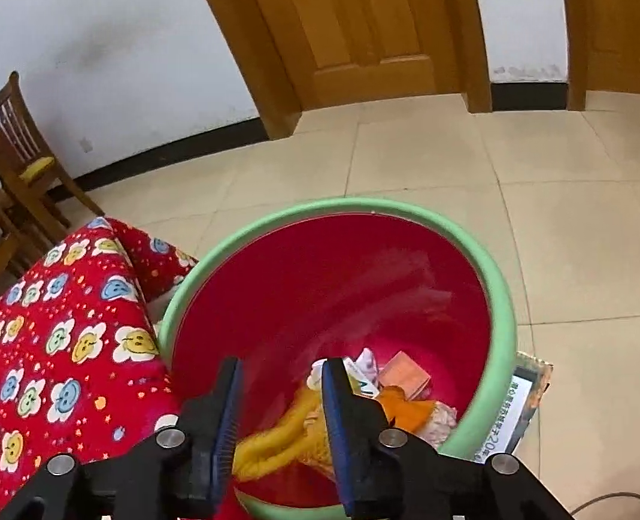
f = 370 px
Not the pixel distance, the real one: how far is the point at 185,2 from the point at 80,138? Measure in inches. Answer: 42.9
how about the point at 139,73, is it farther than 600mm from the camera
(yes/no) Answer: yes
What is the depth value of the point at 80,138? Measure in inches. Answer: 68.1
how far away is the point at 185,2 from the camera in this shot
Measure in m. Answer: 1.140
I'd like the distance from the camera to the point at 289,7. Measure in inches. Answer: 52.1
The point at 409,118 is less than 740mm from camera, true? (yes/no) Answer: no
